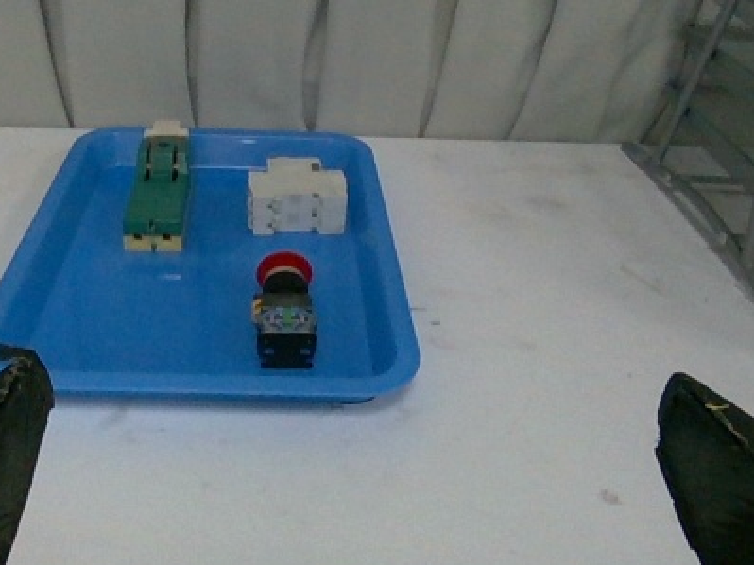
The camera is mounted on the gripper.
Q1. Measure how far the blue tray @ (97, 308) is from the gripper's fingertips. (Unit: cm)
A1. Approximately 42.4 cm.

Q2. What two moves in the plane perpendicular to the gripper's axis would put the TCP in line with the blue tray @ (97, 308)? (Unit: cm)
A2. Left by 12.6 cm, down by 24.1 cm.

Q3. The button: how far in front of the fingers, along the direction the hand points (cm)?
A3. Approximately 29.0 cm.

